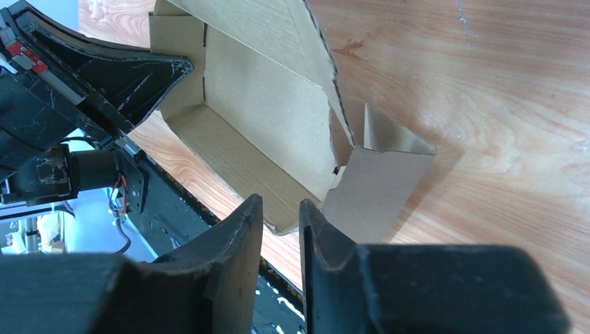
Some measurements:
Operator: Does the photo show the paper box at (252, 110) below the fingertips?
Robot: No.
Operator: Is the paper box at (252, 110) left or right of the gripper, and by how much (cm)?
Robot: 3.0cm to the left, approximately.
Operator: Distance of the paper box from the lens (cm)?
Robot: Somewhere near 27.1cm.
